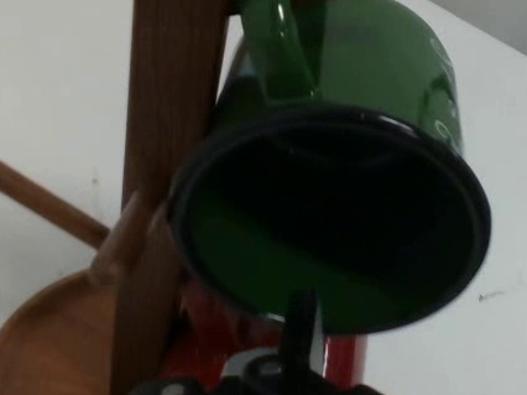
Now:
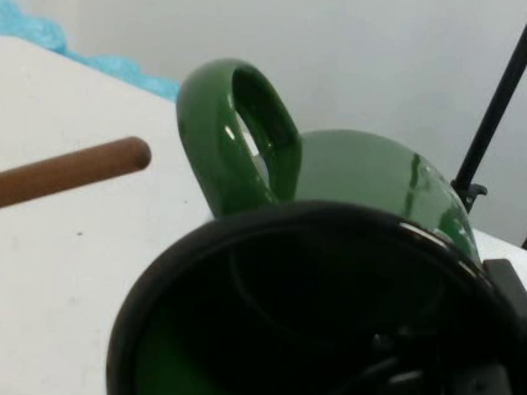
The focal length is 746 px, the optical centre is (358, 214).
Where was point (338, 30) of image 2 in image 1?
out of view
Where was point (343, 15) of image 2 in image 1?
out of view
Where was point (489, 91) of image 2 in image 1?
out of view
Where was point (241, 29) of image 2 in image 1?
out of view
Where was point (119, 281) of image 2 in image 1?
hidden
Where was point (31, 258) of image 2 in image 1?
hidden
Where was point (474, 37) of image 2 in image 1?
out of view
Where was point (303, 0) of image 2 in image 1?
out of view
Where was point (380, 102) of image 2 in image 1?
out of view
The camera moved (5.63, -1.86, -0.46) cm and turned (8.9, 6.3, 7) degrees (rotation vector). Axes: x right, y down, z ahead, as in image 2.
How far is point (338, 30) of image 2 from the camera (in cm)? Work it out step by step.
In image 1: out of view, so can't triangulate
Estimated depth ~ 105.4 cm
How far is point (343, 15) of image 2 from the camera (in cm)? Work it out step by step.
In image 1: out of view, so can't triangulate
Estimated depth ~ 103.9 cm
